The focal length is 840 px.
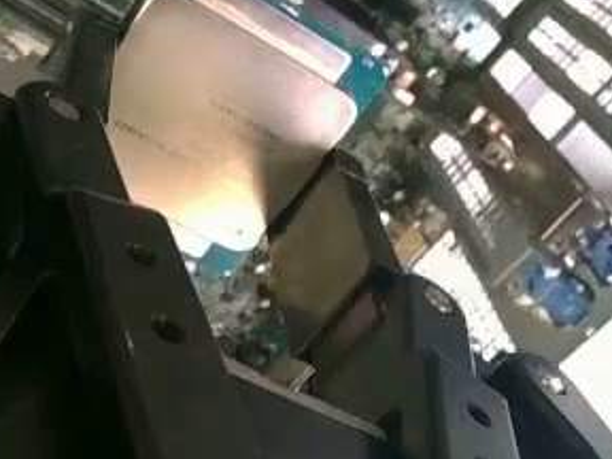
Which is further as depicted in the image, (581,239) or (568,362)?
(581,239)

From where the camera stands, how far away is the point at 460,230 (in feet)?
1.117

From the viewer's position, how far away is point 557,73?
0.338 metres

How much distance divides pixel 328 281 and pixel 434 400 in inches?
1.76

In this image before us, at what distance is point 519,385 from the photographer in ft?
0.387

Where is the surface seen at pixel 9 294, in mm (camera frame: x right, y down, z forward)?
(-33, 7, 91)

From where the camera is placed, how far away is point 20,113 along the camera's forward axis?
103 mm

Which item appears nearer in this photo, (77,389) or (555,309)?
(77,389)

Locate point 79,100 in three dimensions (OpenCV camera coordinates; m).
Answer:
(-0.031, -0.018, 0.113)

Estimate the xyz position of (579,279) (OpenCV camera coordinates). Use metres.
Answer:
(0.090, 0.016, 0.300)

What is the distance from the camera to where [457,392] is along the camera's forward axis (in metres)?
0.099

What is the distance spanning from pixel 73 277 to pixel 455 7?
1.026ft

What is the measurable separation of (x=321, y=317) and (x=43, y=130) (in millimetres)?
55

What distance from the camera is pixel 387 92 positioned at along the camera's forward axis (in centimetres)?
38.2

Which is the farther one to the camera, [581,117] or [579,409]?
[581,117]

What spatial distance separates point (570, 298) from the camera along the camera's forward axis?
11.67 inches

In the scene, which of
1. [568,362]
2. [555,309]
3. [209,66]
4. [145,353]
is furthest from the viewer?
[555,309]

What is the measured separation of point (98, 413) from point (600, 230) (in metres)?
0.252

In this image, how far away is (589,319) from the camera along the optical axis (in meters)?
0.286

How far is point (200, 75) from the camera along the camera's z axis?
0.452ft

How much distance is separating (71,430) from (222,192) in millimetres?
81

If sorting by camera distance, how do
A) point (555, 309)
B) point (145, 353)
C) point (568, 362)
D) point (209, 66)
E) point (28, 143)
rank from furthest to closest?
point (555, 309) → point (568, 362) → point (209, 66) → point (28, 143) → point (145, 353)
